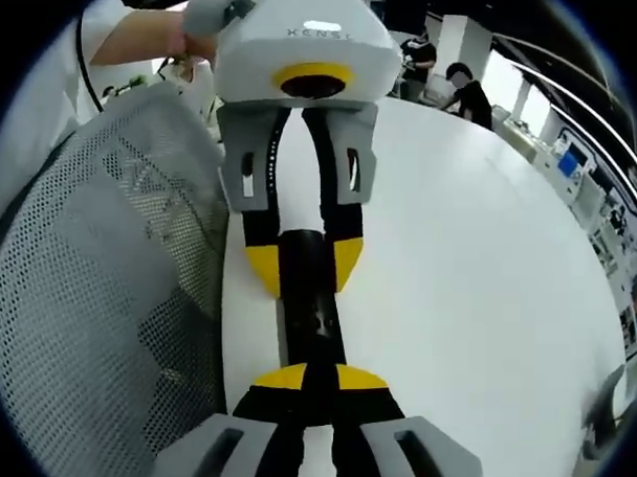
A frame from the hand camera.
Question: How far away does point 322,107 sit from the point where this was shot in inches? Round it.
Answer: 4

Question: Please tell me the depth of point 405,328 as seen from the camera. Answer in inches. Round it.
Answer: 6

Question: From the camera, how far is point 433,145 in inches? Round it.
Answer: 16

Question: Estimate how far point 322,107 lies from point 154,250 in the physical scene. Answer in inches. Round it.
Answer: 7

